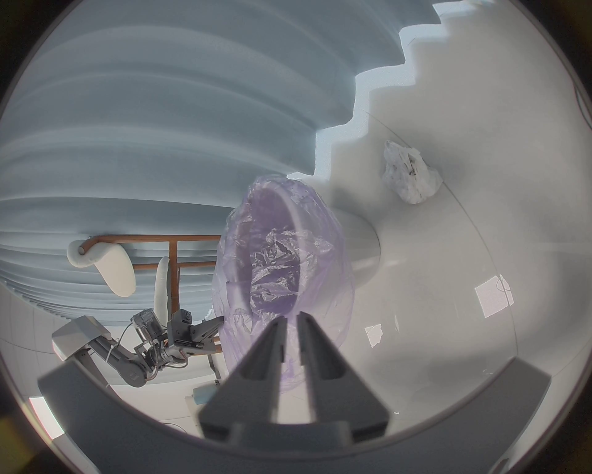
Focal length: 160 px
**Question:** distance from camera to point (401, 262)?
a) 28.0cm
b) 49.0cm
**Answer:** a)

**Question:** Is point (206, 222) further away from the camera than point (199, 132)?
a) No
b) Yes
**Answer:** b)

**Question:** Give the 3D distance separating point (199, 132) and point (206, 222).
a) 17.6cm
b) 31.5cm
c) 9.9cm
d) 5.5cm
**Answer:** b)

**Question:** Is point (308, 110) less than 70cm from the camera?
a) No
b) Yes
**Answer:** b)

**Question:** Report the point-to-point distance between point (308, 110) and point (208, 190).
a) 56.5cm
b) 34.5cm
**Answer:** b)

